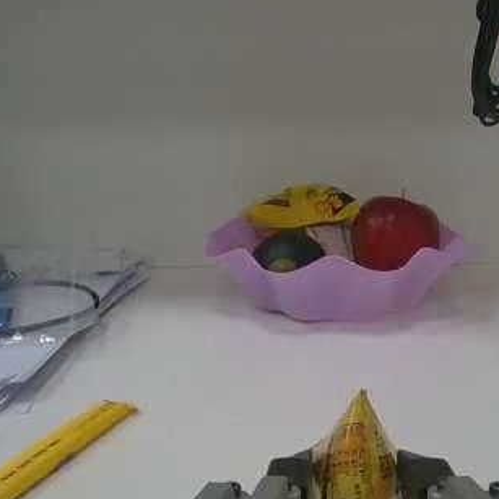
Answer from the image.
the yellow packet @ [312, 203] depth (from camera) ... 0.54m
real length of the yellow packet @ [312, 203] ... 0.09m
